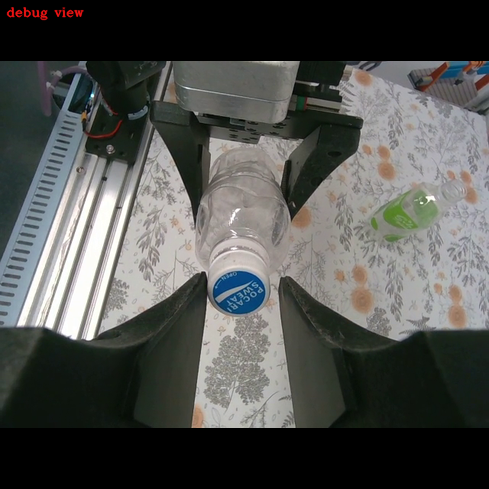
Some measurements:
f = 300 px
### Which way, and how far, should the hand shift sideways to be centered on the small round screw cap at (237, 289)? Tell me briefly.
Should be 0.2 cm to the left.

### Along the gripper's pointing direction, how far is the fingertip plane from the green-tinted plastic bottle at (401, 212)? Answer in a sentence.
I'd say 24.0 cm.

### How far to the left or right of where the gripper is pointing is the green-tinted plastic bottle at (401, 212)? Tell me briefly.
About 23.0 cm to the right.

